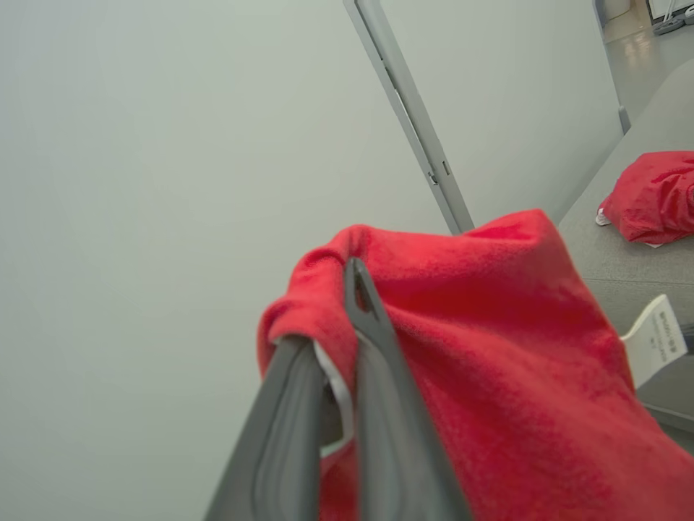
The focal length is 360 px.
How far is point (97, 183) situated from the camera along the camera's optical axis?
17.13 inches

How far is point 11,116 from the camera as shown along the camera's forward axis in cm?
37.5

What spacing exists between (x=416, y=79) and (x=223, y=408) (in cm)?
75.8

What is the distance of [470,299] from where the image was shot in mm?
113

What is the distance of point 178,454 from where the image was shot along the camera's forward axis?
524 mm

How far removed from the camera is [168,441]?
51.6 cm

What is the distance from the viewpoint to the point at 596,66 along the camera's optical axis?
119.4cm

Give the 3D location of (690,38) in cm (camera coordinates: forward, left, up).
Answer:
(231.9, -237.6, 152.8)

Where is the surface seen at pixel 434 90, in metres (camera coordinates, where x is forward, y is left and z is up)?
(0.792, -0.203, 0.391)

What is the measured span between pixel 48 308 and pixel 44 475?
0.222m

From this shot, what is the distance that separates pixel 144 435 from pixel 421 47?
2.978 feet

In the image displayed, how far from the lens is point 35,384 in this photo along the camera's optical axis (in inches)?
16.36

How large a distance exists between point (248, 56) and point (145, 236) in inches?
12.89

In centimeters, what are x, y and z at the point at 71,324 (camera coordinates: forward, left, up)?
(43.4, 35.8, -8.4)

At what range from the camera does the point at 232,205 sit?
0.548 m

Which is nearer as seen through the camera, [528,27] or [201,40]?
[201,40]

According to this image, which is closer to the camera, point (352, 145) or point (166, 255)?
point (166, 255)

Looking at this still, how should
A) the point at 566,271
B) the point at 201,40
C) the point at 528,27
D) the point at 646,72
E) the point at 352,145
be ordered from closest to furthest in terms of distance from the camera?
the point at 566,271 < the point at 201,40 < the point at 352,145 < the point at 528,27 < the point at 646,72

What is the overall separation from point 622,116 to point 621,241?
112.4 cm

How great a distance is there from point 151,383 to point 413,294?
20.56 inches

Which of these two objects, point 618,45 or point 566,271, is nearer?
point 566,271

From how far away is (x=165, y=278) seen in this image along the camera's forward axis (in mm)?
498

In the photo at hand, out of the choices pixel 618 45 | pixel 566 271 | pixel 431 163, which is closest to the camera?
pixel 566 271
